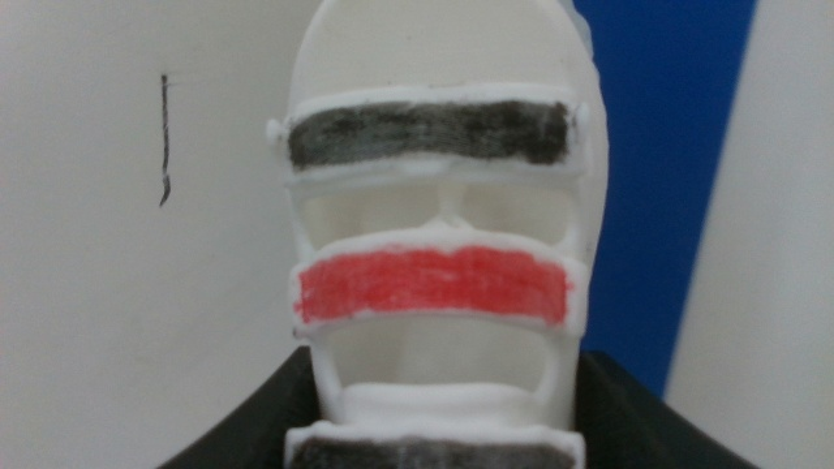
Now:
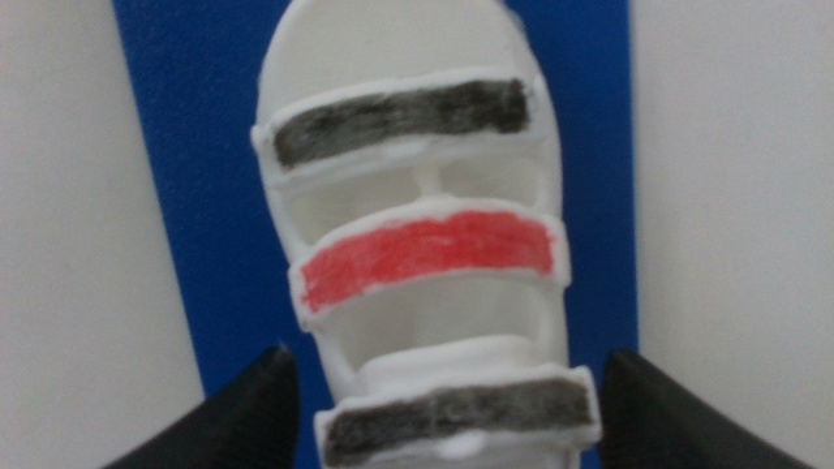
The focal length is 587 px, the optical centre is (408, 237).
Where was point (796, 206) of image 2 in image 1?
[824, 207]
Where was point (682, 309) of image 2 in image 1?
[727, 263]
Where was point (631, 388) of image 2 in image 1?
on the gripper
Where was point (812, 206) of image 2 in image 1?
out of view
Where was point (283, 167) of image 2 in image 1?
moved
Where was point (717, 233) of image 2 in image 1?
[765, 214]
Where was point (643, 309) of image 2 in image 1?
[700, 257]
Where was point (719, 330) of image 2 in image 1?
[749, 284]
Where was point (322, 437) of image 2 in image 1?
moved
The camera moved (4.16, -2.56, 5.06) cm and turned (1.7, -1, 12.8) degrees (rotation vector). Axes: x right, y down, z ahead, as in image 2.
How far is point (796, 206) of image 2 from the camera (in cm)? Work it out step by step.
In image 1: (824, 207)
Lens distortion: small
Without the rotation = (824, 207) rotated by (-1.7, 1, -12.8) degrees = (823, 131)
Disparity in y = 131 - 206 = -75 px
Pixels from centre = 131 - 237 = -106 px
Depth = (focal length · move down - pixels from centre · move ahead) / disparity = (587 · (-2.56) - (-106) · 5.06) / (-75) = (-1502.72 - (-536.36)) / (-75) = -966.36 / (-75) = 12.9 cm
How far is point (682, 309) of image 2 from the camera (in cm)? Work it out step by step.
In image 1: (727, 263)
Lens distortion: small
Without the rotation = (727, 263) rotated by (-1.7, 1, -12.8) degrees = (740, 207)
Disparity in y = 207 - 309 = -102 px
Pixels from centre = 207 - 237 = -30 px
Depth = (focal length · move down - pixels from centre · move ahead) / disparity = (587 · (-2.56) - (-30) · 5.06) / (-102) = (-1502.72 - (-151.8)) / (-102) = -1350.92 / (-102) = 13.2 cm
